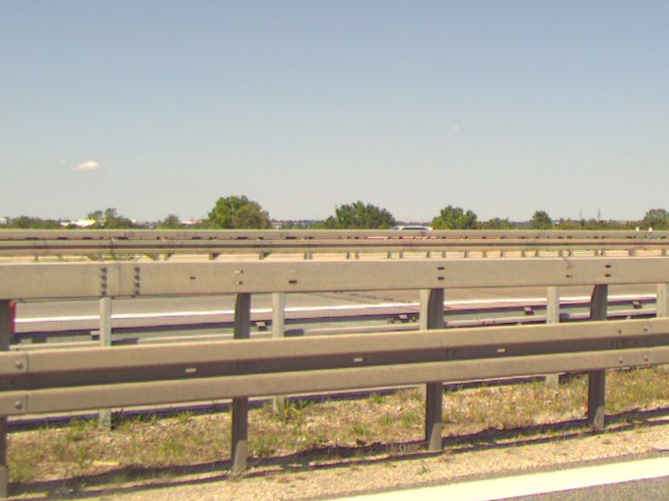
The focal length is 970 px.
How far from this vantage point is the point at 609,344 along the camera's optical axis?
6444 mm

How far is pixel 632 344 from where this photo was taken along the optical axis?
648 centimetres

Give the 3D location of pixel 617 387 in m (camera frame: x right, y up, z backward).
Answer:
(2.36, -1.09, -8.02)

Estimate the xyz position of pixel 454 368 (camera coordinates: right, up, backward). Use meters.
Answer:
(0.74, -0.69, -5.88)

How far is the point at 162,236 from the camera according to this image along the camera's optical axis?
23546 millimetres

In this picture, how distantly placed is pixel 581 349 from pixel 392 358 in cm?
138

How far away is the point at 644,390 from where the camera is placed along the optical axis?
318 inches

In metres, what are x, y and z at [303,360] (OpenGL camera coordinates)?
(-0.16, -0.60, -5.58)

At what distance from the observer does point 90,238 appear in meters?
22.9

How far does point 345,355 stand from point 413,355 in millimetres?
417

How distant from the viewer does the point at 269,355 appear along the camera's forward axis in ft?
18.1

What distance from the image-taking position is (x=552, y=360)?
20.5ft

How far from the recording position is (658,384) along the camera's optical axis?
8114mm

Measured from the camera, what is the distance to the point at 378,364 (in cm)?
571
